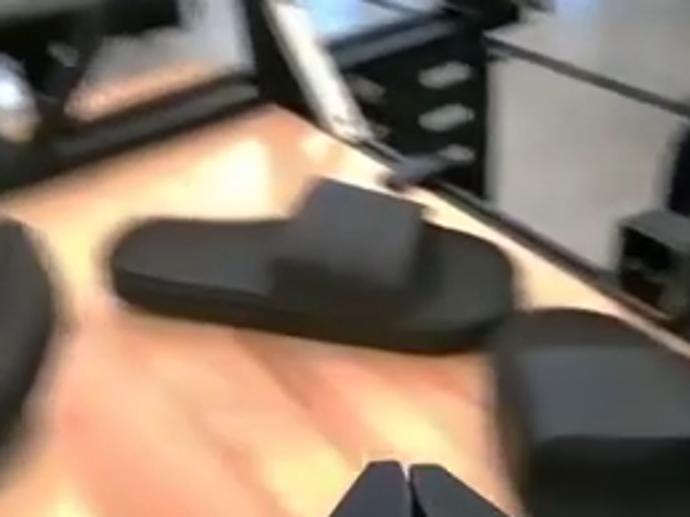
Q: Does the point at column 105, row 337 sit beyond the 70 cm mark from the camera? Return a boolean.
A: False
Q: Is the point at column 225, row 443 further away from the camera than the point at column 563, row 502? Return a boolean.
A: True
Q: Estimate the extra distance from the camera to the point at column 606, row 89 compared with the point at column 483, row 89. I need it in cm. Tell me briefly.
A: That's about 192.0 cm.
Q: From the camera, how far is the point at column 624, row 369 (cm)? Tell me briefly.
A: 35.4 cm from the camera.
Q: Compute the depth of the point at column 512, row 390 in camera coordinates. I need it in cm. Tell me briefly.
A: The depth is 36.7 cm.
